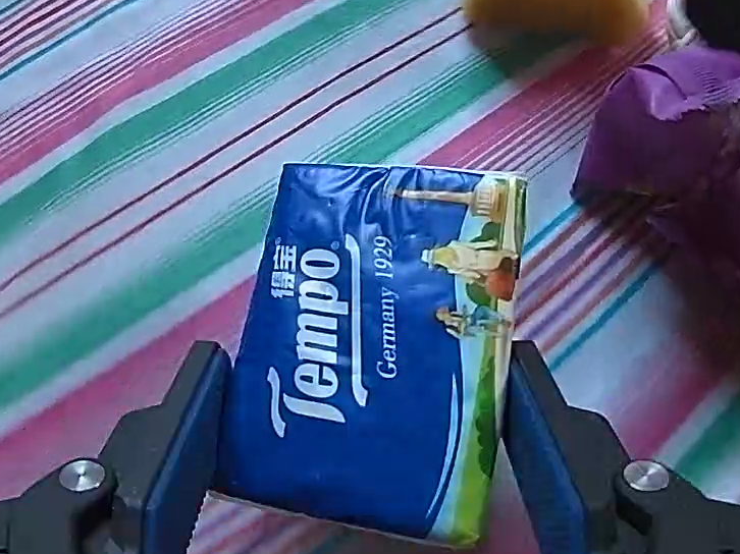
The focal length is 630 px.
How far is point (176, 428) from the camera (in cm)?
8.5
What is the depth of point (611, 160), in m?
0.170
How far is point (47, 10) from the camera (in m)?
0.205
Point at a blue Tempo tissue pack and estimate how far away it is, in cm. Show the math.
Location: (376, 323)
Opposite edges: (245, 318), (506, 364)
Size in the image = √((506 − 245)² + (364 − 318)²) = 265 px
Physical size ≈ 4.6 cm
Distance = focal length × physical size / size in the image = 630 × 4.6 / 265 = 10.9 cm
